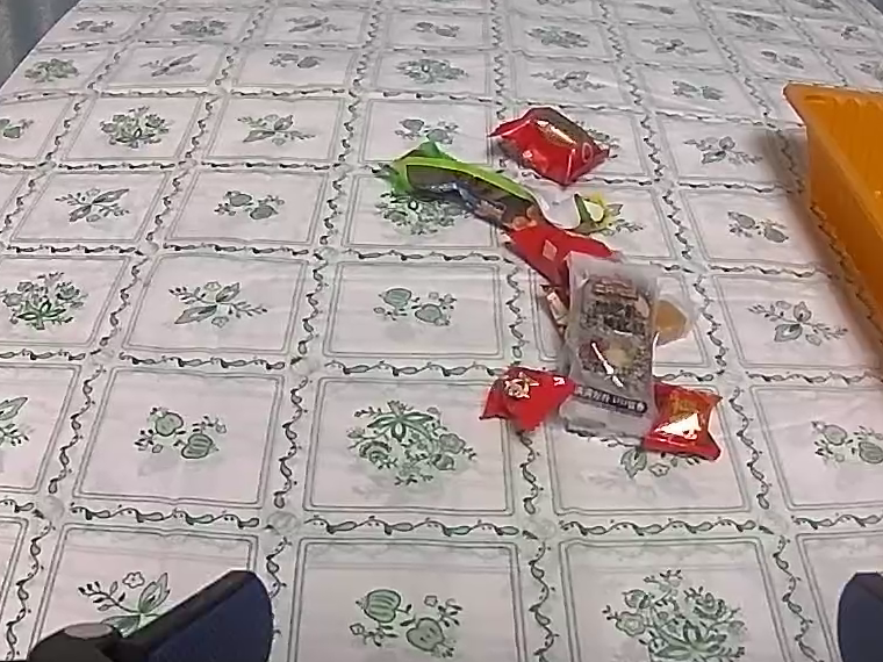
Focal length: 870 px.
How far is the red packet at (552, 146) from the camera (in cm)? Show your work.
Real size ≈ 5.5 cm
Edge pixels: (516, 117), (585, 172)
Size in the image = √((585 - 516)² + (172 - 117)²) = 88 px
Depth = focal length · real size / size in the image = 870 · 5.5 / 88 = 54.4 cm
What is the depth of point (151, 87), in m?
0.56
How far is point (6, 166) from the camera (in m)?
0.48
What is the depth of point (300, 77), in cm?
57.6
